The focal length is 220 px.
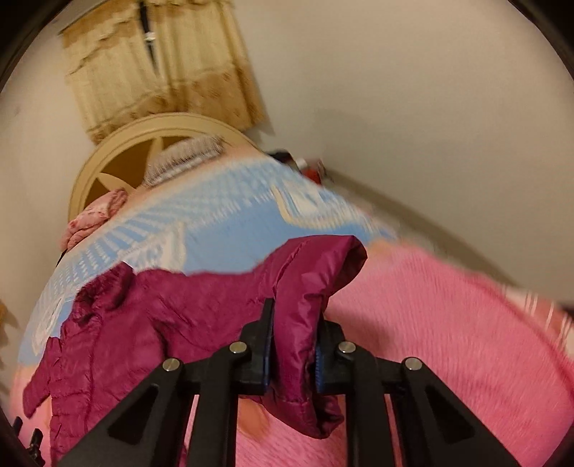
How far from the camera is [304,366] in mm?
77

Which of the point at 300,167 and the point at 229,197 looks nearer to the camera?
the point at 229,197

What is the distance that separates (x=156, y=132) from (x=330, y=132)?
1405 mm

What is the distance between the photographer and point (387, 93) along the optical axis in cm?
87.0

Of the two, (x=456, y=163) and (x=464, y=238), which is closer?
(x=456, y=163)

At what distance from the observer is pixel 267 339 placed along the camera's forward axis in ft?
0.27

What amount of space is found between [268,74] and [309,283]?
1.98 m

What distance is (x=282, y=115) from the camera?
1.67m

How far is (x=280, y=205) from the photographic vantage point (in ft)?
1.94

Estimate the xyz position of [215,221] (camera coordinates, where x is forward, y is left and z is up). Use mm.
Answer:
(601, 208, 74)

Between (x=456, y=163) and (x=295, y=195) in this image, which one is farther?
(x=456, y=163)

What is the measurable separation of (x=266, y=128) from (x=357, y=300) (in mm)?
1795

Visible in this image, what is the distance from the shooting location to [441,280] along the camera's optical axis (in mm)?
287

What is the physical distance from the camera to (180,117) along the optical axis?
4.399ft

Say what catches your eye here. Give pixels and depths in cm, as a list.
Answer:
- purple jacket [119, 323]: 32.9 cm
- bed [448, 323]: 23.0 cm

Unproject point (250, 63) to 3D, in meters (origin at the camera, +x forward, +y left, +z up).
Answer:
(1.328, 0.310, 1.512)

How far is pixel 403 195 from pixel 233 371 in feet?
4.69

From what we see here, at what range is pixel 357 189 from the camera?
1691mm
